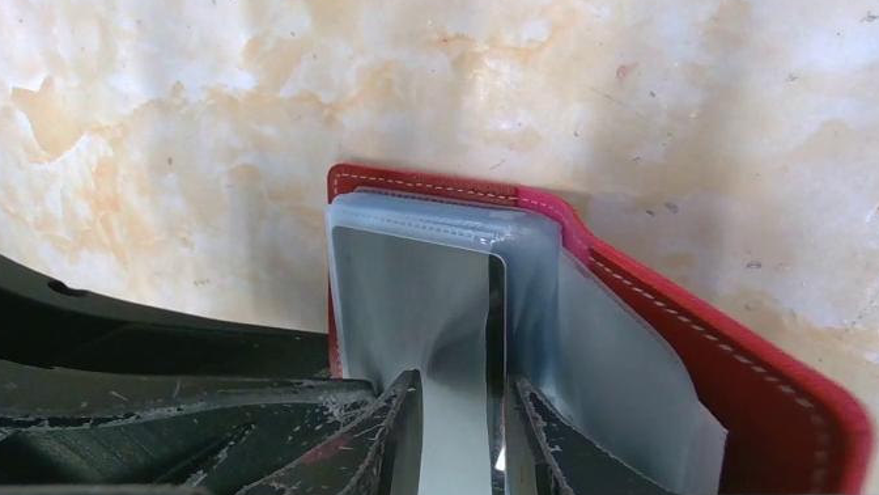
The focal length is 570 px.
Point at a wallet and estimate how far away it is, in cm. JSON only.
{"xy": [781, 439], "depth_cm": 11.9}
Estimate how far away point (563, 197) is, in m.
0.140
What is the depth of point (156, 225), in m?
0.214
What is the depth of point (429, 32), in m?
0.140
